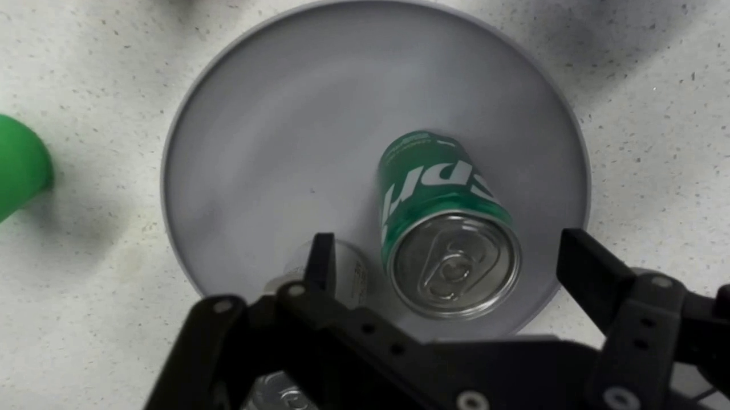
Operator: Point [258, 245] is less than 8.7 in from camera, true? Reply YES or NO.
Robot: NO
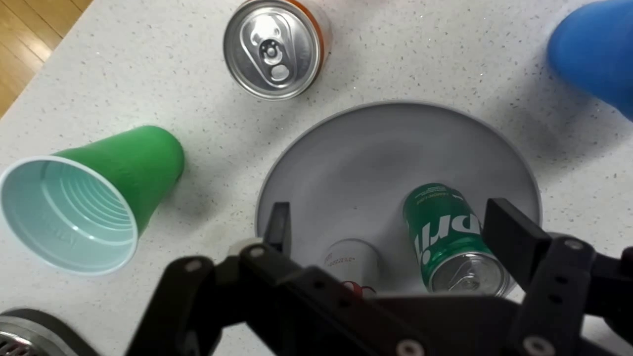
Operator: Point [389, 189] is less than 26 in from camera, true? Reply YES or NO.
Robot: YES
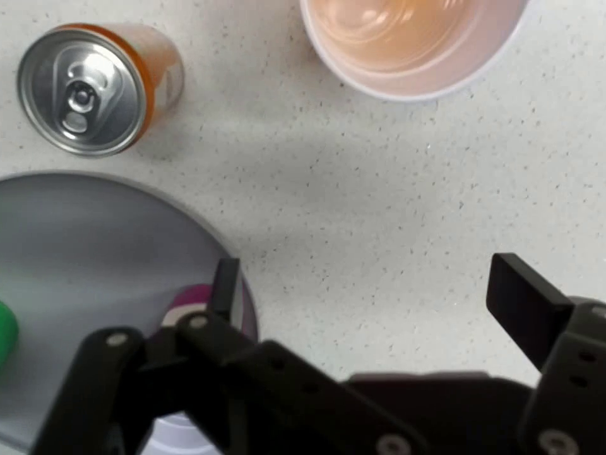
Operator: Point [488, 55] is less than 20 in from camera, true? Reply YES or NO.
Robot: YES
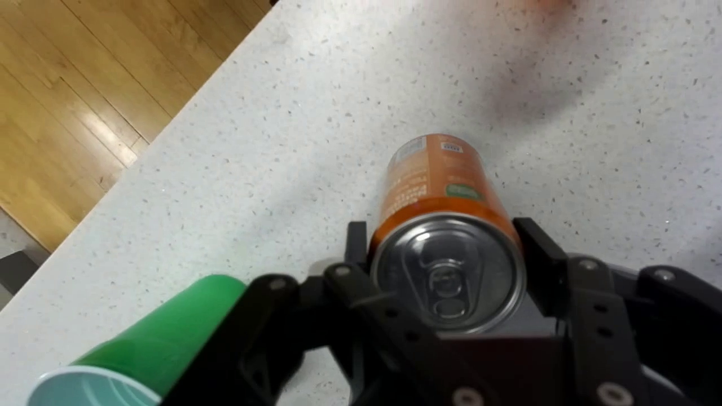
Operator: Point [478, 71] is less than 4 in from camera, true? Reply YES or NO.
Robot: NO
